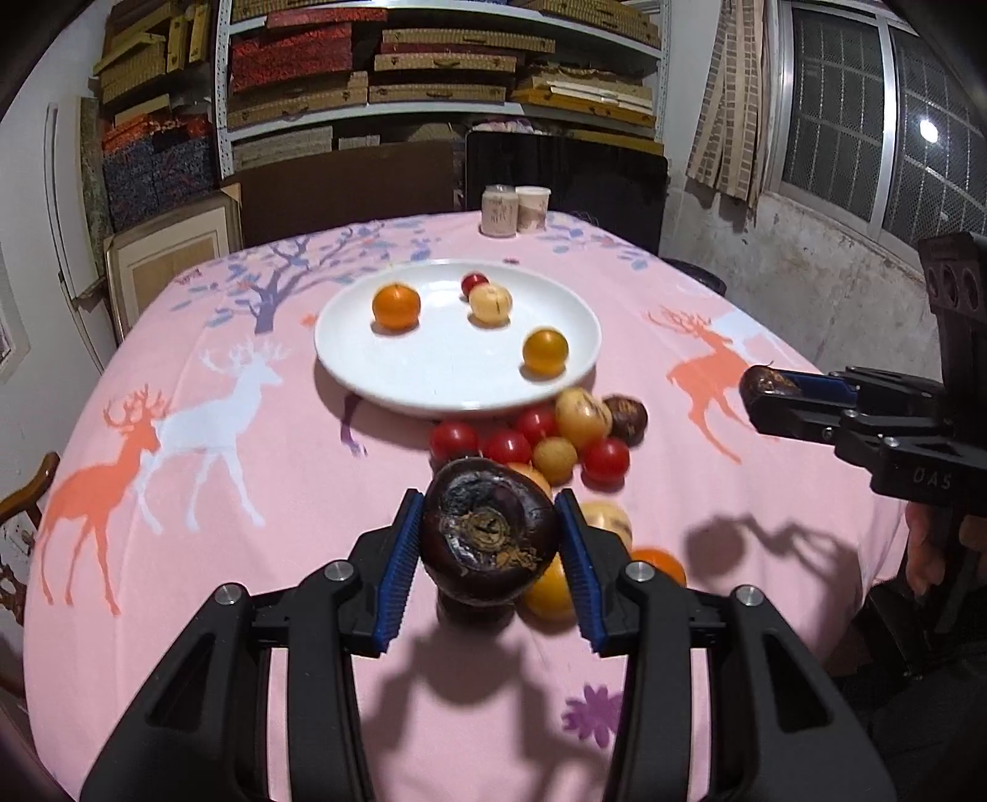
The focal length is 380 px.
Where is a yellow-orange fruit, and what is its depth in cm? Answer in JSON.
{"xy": [545, 350], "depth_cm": 29.0}
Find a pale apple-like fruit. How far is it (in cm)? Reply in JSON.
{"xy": [491, 304], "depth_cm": 35.0}
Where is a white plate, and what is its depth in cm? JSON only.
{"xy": [445, 383], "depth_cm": 30.1}
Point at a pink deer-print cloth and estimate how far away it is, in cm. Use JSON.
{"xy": [185, 494], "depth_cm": 20.0}
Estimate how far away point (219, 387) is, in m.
0.288
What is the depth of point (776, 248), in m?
1.109
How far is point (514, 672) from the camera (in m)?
0.148
